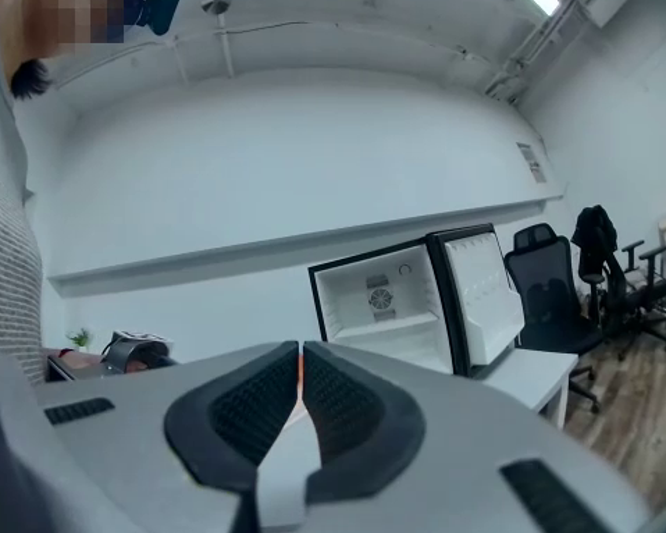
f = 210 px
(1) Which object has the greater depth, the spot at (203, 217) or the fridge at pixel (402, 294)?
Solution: the spot at (203, 217)
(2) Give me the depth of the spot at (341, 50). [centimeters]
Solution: 137.9 centimeters
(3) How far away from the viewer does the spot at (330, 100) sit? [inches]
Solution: 56.5 inches
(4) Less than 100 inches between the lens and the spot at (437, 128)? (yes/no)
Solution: yes
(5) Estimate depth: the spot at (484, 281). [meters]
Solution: 0.643 meters
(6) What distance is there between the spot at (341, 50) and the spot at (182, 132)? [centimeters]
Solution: 160.9 centimeters
